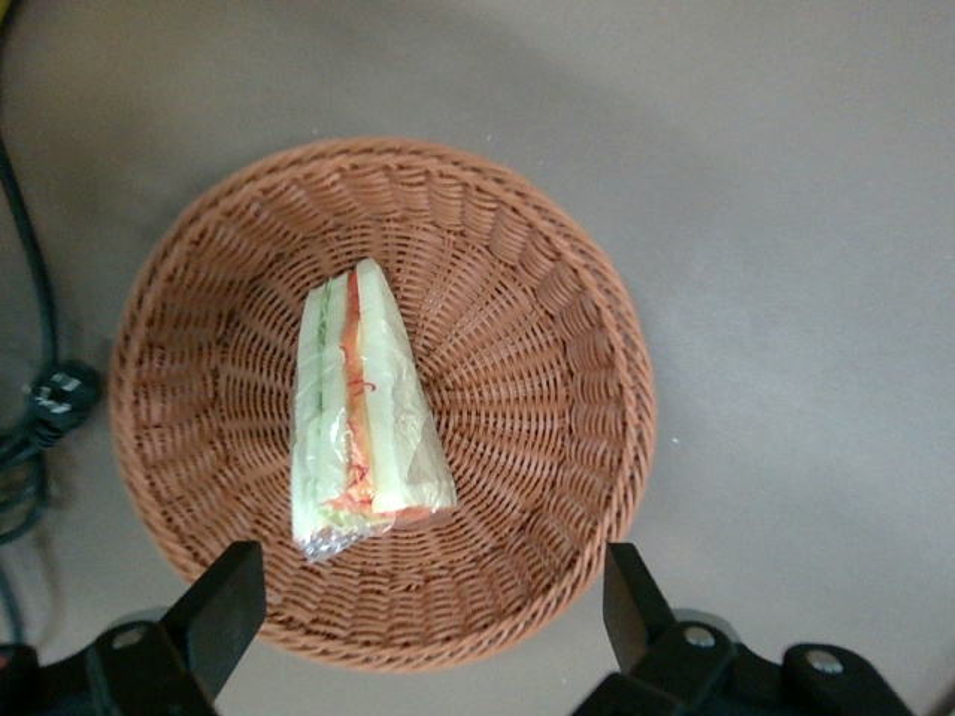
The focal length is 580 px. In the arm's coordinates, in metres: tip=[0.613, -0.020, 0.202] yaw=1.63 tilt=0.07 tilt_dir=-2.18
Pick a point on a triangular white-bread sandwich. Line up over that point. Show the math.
Triangular white-bread sandwich: pixel (361, 410)
Where the gripper would land: (475, 416)
Error right in the image ≈ -0.046 m
Error up in the image ≈ 0.021 m
Image right, in the arm's axes = (cos(yaw), sin(yaw)) = (cos(1.63), sin(1.63)) = (-0.059, 0.998)
Image up, in the arm's axes = (-sin(yaw), cos(yaw)) = (-0.998, -0.059)
Move = error right · image right + error up · image up = -0.046 · (-0.059, 0.998) + 0.021 · (-0.998, -0.059) = (-0.018, -0.047) m
New position = tip + move = (0.613, -0.020) + (-0.018, -0.047) = (0.595, -0.067) m
Distance to move = √((-0.018)² + (-0.047)²) = 0.050 m
Already lined up (within 0.02 m)? 0.050 ≥ 0.02, so no
